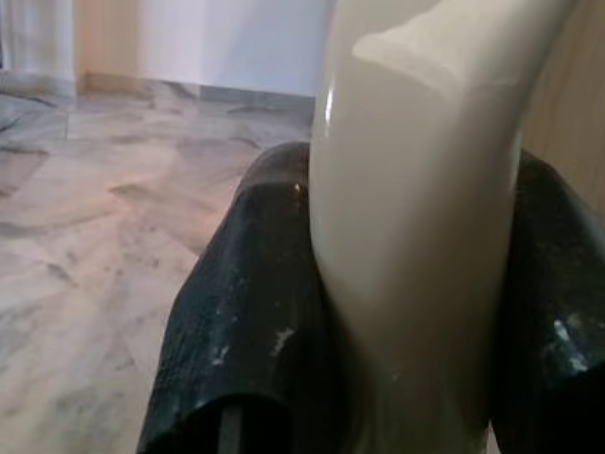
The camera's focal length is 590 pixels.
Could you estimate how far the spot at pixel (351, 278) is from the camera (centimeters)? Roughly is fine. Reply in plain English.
Close to 6 cm.
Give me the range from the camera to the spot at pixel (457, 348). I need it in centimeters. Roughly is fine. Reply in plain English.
It's about 6 cm away.
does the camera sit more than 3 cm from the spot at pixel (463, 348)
Yes.
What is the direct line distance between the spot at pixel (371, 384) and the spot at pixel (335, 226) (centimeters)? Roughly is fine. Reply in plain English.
Straight line: 2 cm.
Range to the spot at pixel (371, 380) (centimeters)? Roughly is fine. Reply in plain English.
Close to 6 cm.
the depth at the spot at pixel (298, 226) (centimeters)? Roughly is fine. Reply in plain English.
Depth: 7 cm.
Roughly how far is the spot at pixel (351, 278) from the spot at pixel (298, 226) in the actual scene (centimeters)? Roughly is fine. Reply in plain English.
About 1 cm apart.
